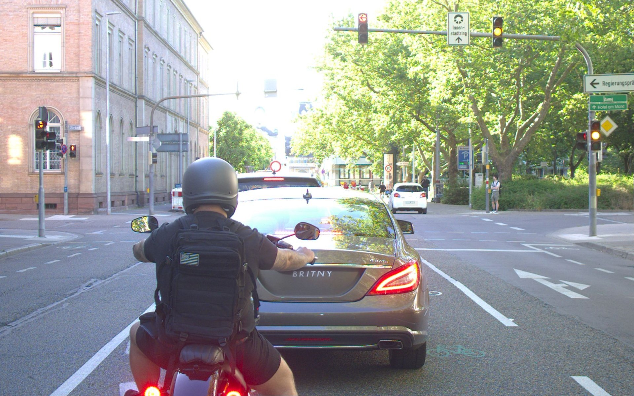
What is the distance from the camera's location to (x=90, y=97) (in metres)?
48.3

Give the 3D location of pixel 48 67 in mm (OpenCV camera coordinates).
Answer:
(-11443, -5390, 48623)

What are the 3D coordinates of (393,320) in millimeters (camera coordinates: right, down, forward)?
(547, 882, 7917)

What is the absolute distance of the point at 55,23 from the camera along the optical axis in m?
48.4

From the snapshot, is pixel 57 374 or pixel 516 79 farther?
pixel 516 79

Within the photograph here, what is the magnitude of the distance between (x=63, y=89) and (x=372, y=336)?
139ft

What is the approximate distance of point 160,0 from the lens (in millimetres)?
64206

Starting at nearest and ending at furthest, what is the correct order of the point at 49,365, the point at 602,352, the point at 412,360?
the point at 412,360 < the point at 49,365 < the point at 602,352

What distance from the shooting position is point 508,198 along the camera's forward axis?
2166 inches

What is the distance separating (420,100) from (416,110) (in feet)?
21.5

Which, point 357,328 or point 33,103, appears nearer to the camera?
point 357,328

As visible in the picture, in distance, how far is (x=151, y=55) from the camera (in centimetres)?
6067

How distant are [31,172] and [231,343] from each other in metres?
45.2

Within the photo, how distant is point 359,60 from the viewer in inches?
2939

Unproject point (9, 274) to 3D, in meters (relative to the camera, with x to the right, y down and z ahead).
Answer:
(-5.04, 1.32, 18.64)

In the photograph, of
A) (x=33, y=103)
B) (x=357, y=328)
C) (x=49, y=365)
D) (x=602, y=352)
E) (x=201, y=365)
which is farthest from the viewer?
(x=33, y=103)

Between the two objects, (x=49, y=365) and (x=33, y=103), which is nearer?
(x=49, y=365)

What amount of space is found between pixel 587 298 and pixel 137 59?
45.2m

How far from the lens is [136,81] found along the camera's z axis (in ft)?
189

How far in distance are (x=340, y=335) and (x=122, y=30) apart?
157 ft

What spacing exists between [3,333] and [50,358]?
2.02 m

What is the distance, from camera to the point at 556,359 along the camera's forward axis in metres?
9.72

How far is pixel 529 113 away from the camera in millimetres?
65695
